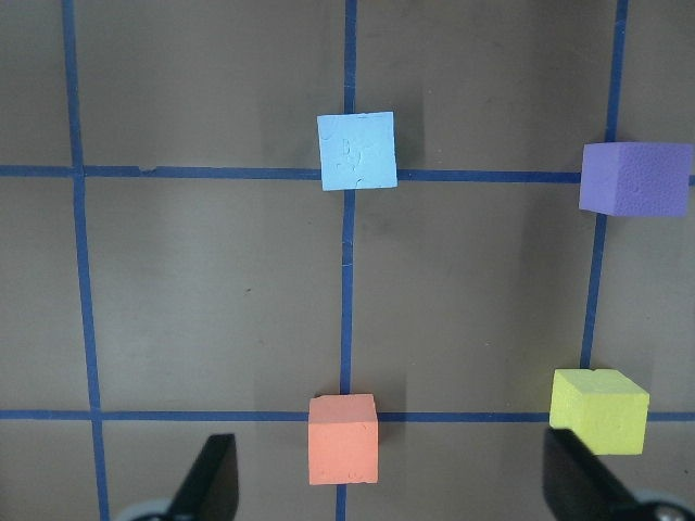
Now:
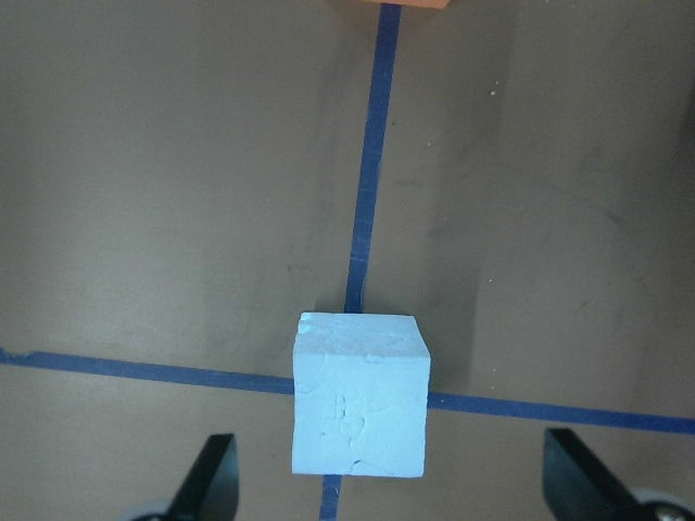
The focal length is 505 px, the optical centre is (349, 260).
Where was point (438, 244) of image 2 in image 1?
[395, 72]
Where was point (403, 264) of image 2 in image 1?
[376, 87]
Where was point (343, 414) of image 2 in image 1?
[348, 150]
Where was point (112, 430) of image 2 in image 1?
[208, 215]
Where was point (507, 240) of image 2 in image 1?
[436, 65]
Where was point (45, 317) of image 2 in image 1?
[163, 143]
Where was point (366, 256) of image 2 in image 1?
[354, 84]
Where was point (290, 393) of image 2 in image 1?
[316, 179]
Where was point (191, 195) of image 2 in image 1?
[247, 56]
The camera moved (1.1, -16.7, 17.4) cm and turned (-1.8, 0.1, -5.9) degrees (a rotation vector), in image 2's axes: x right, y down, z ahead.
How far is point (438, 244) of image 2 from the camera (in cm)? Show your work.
In image 1: (395, 72)
Lens distortion: small
Without the rotation = (395, 72) rotated by (1.8, -0.1, 5.9) degrees = (415, 60)
Shift in y = 60 - 244 = -184 px
Pixels from centre = 60 - 260 = -200 px
Depth = (focal length * move down - pixels from centre * move ahead) / shift = (505 * (-16.7) - (-200) * 17.4) / (-184) = (-8433.5 - (-3480)) / (-184) = -4953.5 / (-184) = 26.9 cm
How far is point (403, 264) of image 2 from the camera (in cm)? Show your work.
In image 1: (376, 87)
Lens distortion: small
Without the rotation = (376, 87) rotated by (1.8, -0.1, 5.9) degrees = (394, 73)
Shift in y = 73 - 264 = -191 px
Pixels from centre = 73 - 260 = -187 px
Depth = (focal length * move down - pixels from centre * move ahead) / shift = (505 * (-16.7) - (-187) * 17.4) / (-191) = (-8433.5 - (-3253.8)) / (-191) = -5179.7 / (-191) = 27.1 cm
